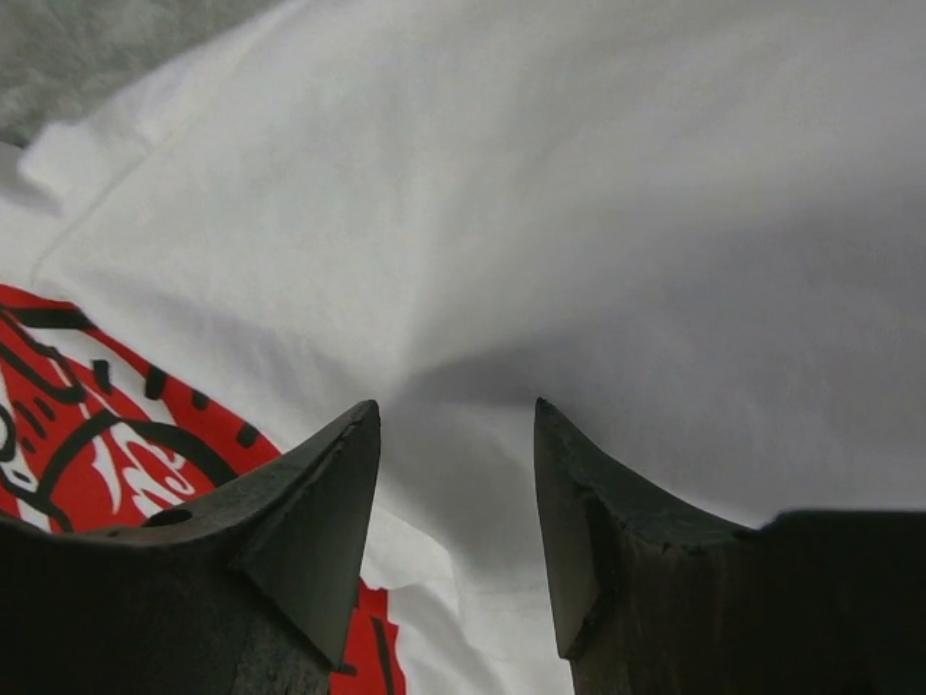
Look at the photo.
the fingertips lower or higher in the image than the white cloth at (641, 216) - lower
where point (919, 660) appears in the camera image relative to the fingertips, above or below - below
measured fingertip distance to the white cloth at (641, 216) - 67 millimetres
